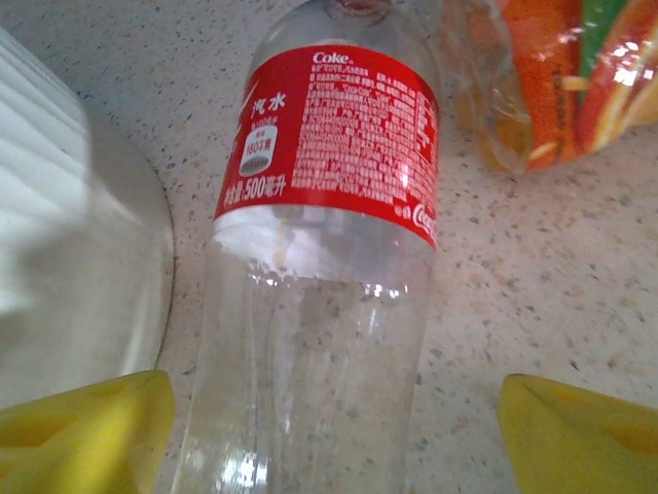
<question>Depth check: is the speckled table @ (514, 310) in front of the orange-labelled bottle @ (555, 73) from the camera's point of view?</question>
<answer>No</answer>
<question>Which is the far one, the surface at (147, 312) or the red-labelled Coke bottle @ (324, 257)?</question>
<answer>The surface at (147, 312)</answer>
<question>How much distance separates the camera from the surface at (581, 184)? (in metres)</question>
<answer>About 0.13 metres</answer>
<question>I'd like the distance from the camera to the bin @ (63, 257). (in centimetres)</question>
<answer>About 11 centimetres</answer>
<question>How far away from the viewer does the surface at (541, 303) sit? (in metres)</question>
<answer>About 0.12 metres</answer>
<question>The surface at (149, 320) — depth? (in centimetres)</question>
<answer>About 15 centimetres</answer>
